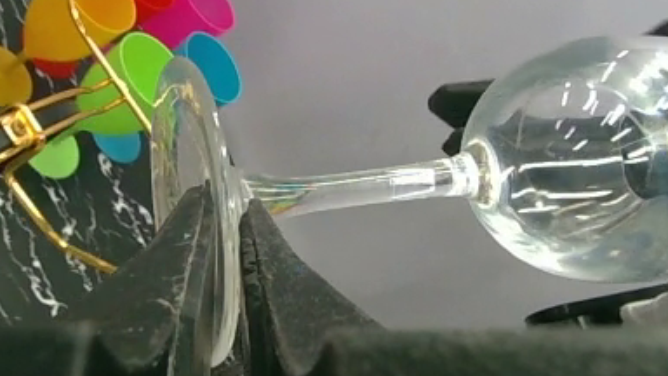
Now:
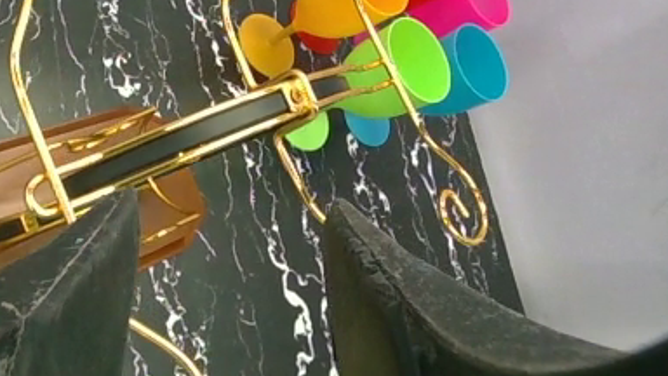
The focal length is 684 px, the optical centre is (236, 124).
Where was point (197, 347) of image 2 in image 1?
out of view
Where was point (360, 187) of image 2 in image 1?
[120, 205]
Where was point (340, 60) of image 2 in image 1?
[78, 81]
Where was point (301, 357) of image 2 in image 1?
out of view
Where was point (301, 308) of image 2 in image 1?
hidden
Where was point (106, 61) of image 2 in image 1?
out of view
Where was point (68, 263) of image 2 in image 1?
on the gripper
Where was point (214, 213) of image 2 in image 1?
out of view
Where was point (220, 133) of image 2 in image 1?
out of view
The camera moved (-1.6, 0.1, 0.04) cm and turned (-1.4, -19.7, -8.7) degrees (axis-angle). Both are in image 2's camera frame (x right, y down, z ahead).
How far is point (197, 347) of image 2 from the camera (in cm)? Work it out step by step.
Same point in image 1: out of view, so can't triangulate
Depth: about 58.0 cm
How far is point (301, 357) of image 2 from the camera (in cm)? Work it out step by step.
Same point in image 1: out of view, so can't triangulate
Depth: about 64.1 cm
